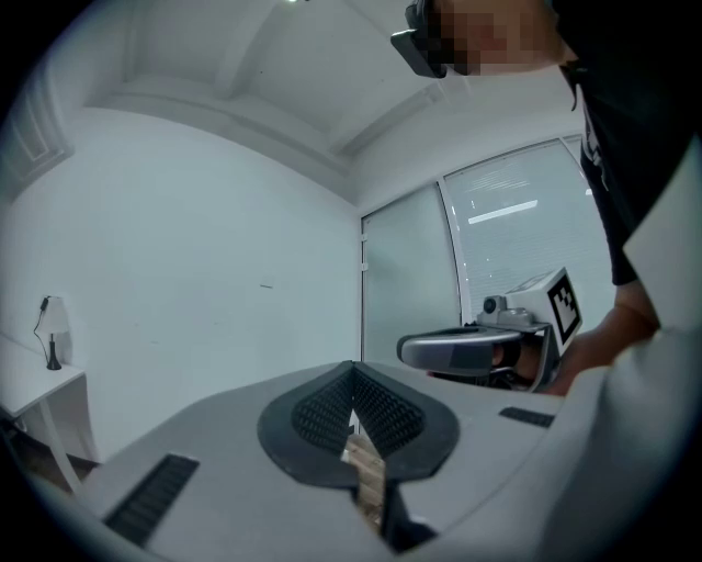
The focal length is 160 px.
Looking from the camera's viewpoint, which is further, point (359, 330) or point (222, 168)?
point (359, 330)

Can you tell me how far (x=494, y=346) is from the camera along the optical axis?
4.22 inches

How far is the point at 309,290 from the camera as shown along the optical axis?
1371 mm

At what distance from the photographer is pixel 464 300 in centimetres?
104.4

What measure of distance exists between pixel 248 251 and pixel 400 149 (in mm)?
2040

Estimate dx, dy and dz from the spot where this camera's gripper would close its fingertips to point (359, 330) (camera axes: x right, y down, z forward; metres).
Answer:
(0.083, 0.464, 1.551)

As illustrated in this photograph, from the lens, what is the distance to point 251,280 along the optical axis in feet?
3.504

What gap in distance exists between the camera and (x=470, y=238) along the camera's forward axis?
1081mm

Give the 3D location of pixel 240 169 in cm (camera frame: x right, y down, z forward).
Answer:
(-90.0, -91.5, 106.5)

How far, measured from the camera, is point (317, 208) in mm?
1562

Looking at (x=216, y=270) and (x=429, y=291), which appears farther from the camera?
(x=429, y=291)

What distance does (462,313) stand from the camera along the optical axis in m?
1.040

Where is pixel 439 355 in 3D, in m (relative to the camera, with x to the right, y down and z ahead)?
(0.077, 0.065, 0.127)

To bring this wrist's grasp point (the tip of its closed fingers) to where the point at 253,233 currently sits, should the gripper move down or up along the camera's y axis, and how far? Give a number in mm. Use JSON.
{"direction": "up", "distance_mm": 411}

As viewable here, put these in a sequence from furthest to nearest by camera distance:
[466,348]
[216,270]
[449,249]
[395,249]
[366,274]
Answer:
1. [366,274]
2. [395,249]
3. [449,249]
4. [216,270]
5. [466,348]

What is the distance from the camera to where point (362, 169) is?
2.082 m

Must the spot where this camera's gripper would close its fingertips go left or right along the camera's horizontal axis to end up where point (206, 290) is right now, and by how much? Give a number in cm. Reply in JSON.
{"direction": "left", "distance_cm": 91.4}

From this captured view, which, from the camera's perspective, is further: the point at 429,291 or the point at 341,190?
the point at 341,190

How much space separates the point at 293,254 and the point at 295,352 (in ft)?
2.599

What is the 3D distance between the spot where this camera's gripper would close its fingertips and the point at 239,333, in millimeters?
1157

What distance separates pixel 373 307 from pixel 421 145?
189.9 centimetres

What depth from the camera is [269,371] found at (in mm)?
1029

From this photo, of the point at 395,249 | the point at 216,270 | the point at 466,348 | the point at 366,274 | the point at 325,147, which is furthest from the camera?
the point at 325,147

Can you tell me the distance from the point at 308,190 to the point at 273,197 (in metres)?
0.402

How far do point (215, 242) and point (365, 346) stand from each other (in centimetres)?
156.0

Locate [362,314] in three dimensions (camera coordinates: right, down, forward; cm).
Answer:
(12.7, 35.2, 170.1)

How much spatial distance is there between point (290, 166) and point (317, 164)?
0.454 metres
